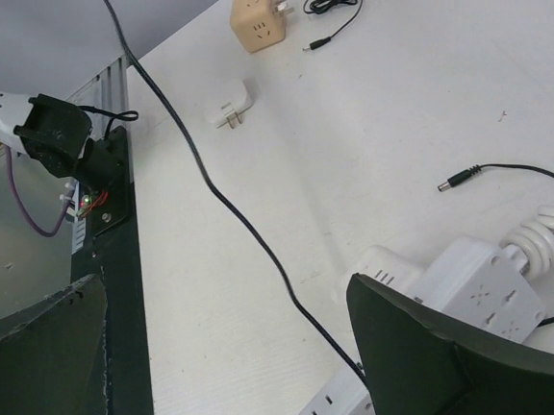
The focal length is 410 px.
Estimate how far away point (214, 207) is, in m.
0.492
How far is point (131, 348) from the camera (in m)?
0.463
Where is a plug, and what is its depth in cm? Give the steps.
Pixel: (257, 19)
Endpoints: (231, 26), (286, 26)
Size in the image = 286 - 231 = 55 px
Actual size: about 7.2 cm
Distance from the camera = focal length * actual size / size in the image = 410 * 7.2 / 55 = 53.7 cm
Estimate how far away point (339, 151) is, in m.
0.432
